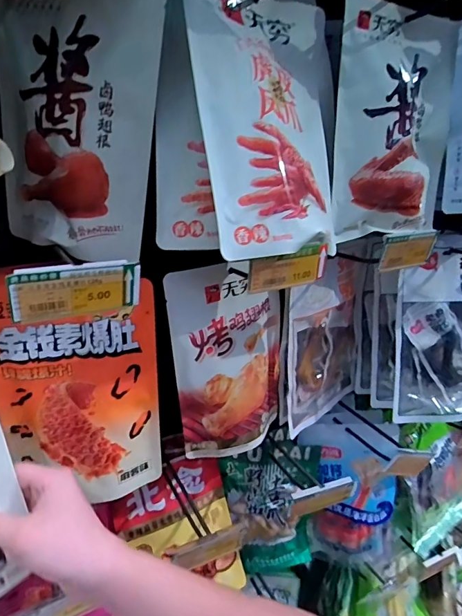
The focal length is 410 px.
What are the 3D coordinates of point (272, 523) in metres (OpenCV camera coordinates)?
(0.066, 0.348, 0.670)

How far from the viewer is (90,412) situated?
16.90 inches

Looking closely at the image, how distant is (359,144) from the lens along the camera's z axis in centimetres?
45.8

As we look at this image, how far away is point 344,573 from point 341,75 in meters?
0.756

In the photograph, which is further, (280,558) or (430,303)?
(280,558)

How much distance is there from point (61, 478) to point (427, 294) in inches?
20.60

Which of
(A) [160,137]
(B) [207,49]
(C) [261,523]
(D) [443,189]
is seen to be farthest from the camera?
(C) [261,523]

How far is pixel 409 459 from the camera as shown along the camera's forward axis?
0.576m

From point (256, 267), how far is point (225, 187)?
7.6 centimetres

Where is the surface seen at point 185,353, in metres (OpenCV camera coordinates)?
(-0.052, 0.052, 0.467)

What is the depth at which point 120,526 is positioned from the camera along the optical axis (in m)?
0.578

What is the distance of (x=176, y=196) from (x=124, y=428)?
256 mm

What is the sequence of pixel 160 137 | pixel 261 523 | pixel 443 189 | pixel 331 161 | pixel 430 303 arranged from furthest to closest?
pixel 261 523 → pixel 430 303 → pixel 443 189 → pixel 331 161 → pixel 160 137

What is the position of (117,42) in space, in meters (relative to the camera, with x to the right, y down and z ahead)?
(-0.097, -0.227, 0.346)

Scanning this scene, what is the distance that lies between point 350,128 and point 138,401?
380mm

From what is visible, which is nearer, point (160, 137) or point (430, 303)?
point (160, 137)

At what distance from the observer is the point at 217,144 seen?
334mm

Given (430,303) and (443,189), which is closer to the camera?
(443,189)

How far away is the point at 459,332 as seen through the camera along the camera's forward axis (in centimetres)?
61.6

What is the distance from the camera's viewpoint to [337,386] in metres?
0.671

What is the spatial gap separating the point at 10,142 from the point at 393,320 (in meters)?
0.554

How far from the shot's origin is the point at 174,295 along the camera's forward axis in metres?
0.447

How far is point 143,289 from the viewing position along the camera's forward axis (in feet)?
1.346
